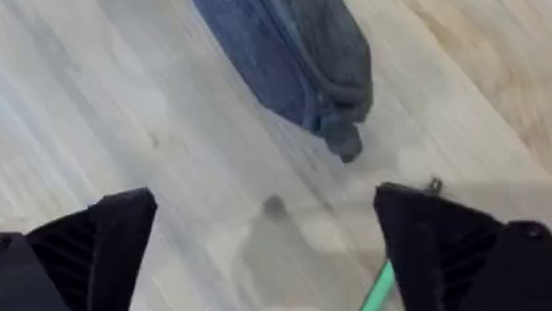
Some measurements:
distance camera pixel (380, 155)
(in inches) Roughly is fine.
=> 14 inches
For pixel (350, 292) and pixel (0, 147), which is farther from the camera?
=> Pixel (0, 147)
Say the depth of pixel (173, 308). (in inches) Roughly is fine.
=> 15 inches
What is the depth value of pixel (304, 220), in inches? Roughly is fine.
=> 14 inches
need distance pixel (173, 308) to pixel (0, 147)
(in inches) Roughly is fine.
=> 8 inches
